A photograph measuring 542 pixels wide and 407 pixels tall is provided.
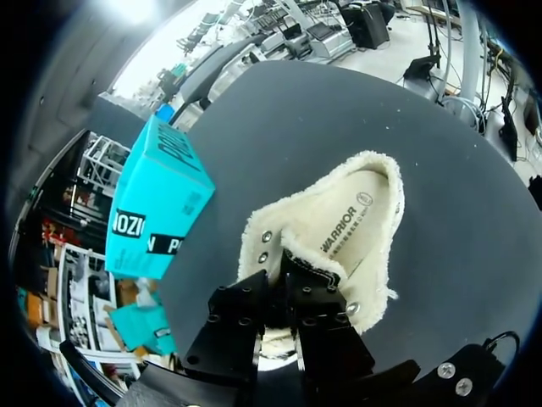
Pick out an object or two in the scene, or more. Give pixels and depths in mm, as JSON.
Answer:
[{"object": "shoe tongue", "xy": [306, 260], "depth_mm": 110}]

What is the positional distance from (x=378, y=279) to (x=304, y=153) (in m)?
0.202

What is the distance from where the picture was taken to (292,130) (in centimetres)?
27.2

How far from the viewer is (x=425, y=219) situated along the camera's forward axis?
0.136 meters

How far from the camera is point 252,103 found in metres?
0.372

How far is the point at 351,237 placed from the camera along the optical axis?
0.508 feet

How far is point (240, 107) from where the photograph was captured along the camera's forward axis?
1.312 ft

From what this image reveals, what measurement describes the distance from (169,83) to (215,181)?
452.5 centimetres

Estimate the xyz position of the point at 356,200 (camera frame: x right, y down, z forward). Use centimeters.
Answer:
(7.8, -0.7, 15.9)

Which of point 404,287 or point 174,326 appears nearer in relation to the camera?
point 404,287

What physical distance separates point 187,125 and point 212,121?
0.873 m

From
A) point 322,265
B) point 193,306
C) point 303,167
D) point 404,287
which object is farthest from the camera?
point 193,306

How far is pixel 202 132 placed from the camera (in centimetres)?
46.5

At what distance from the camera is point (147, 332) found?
73.5cm

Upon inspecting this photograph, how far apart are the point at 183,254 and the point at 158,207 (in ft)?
0.391

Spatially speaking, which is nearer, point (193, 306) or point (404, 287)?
point (404, 287)

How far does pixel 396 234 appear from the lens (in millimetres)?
151

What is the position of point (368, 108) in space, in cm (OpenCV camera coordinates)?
(13.7, -14.6, 20.8)
